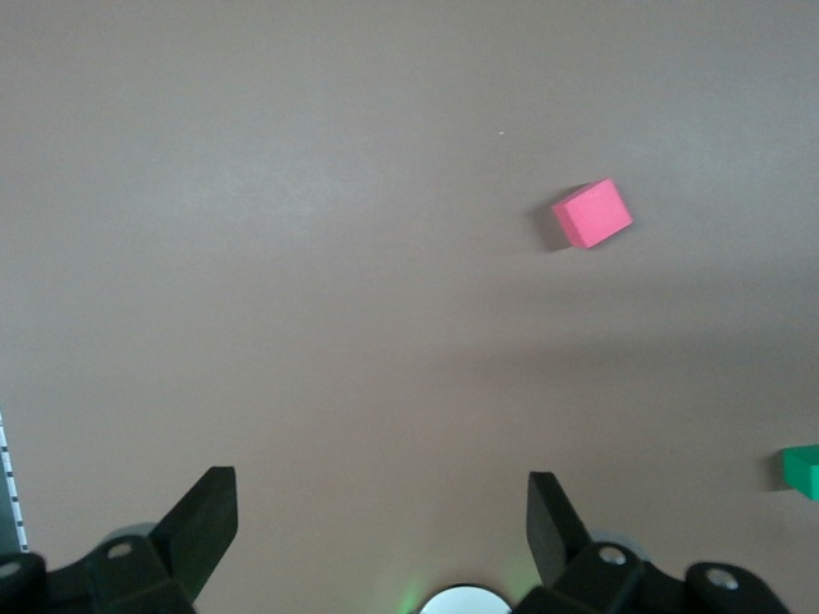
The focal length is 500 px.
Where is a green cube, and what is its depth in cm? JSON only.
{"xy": [800, 461], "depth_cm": 64.9}
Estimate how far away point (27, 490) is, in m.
0.718
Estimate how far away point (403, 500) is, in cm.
70.4
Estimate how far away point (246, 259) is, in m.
0.652
